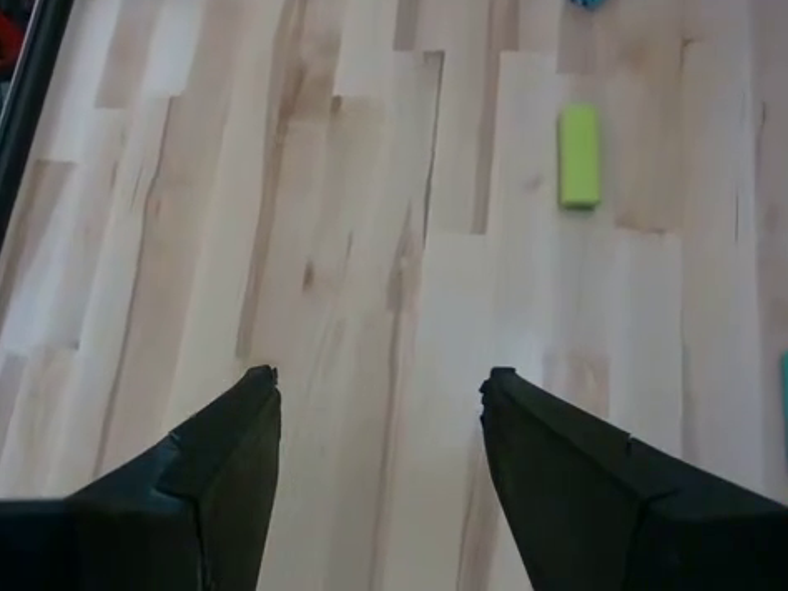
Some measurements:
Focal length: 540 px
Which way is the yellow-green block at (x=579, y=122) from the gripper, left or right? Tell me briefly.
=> Right, judging by the image.
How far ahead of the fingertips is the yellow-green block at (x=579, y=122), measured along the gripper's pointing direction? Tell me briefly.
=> Roughly 0.312 m ahead of the tips.
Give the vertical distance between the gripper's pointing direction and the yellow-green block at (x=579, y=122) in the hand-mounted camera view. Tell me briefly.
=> Looks like 0.042 m up.
